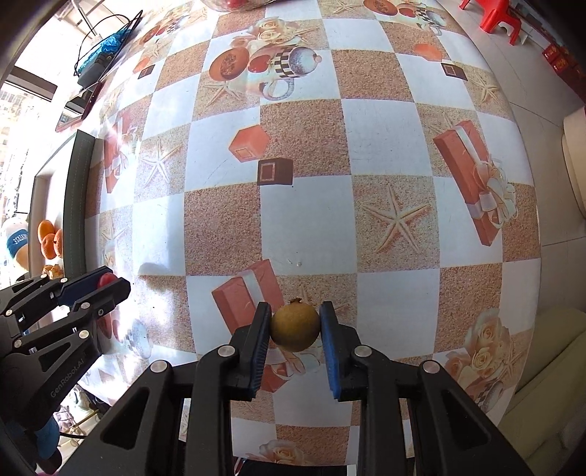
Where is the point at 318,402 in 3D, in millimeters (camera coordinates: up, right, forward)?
(-139, 21, 171)

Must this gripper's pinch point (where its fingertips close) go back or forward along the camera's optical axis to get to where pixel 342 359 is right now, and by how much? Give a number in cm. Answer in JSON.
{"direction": "back", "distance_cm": 5.5}

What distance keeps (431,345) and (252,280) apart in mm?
166

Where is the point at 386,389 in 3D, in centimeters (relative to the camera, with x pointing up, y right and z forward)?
(-4.3, 2.8, 5.6)

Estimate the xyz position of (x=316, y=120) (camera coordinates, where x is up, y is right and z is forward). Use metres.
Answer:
(0.111, 0.018, 0.169)

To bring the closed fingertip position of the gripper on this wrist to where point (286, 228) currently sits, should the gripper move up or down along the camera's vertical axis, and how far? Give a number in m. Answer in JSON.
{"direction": "up", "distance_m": 0.053}

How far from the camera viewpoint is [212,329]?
184 mm

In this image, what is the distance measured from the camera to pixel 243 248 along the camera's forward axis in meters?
0.179

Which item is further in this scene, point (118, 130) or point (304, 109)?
point (118, 130)

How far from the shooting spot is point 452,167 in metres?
0.153

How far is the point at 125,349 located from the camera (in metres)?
0.202

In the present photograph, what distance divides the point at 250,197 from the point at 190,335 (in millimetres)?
139

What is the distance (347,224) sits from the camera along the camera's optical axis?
6.61 inches

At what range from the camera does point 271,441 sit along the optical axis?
176 mm

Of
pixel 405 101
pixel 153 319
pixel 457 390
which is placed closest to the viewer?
pixel 457 390

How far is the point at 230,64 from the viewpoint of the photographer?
0.179m

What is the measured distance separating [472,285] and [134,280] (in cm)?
33.2

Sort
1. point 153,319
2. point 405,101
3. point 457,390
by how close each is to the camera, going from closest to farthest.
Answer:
point 457,390 < point 405,101 < point 153,319

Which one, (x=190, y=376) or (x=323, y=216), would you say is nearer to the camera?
(x=190, y=376)

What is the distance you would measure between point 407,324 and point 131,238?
0.919 feet

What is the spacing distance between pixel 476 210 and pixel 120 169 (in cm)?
37.8

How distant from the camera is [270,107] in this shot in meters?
0.174

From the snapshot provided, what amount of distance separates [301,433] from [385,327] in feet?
0.458

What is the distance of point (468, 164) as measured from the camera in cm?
15.0

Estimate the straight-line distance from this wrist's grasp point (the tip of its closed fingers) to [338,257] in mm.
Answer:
60

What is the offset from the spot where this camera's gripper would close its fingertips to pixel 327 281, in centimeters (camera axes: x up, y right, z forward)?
(1.3, 2.4, 4.1)

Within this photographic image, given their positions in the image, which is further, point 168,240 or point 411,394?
point 168,240
